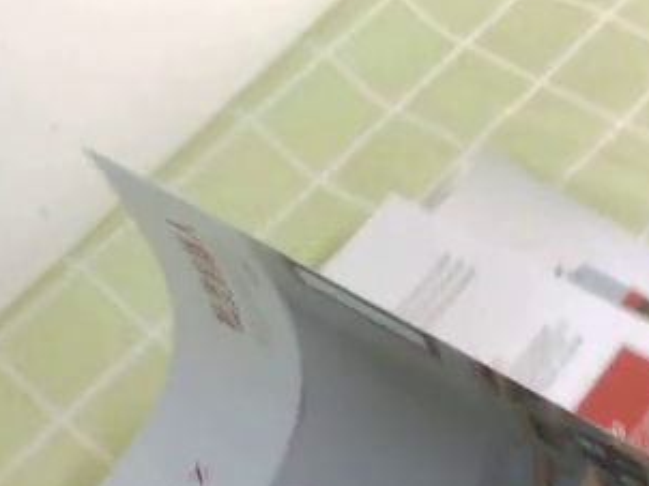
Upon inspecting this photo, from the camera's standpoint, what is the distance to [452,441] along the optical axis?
0.44m

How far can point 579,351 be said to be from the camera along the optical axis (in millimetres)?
463

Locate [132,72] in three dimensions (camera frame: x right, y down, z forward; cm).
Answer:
(-7.3, -6.5, 49.2)

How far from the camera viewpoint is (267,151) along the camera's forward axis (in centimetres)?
56.1

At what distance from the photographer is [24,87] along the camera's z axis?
44.3cm

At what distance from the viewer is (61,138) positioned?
1.558 feet

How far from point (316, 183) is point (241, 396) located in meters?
0.12

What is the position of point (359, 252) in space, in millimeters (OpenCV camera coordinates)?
(14, 4, 506)

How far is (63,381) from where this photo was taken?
49.6 centimetres

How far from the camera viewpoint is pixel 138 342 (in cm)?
50.3

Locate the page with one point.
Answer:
(323, 469)

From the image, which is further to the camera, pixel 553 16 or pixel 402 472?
pixel 553 16

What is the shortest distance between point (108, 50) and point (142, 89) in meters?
0.03

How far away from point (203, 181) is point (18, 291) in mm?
98

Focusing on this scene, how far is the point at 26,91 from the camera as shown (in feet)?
1.46

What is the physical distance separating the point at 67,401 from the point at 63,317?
0.131 feet
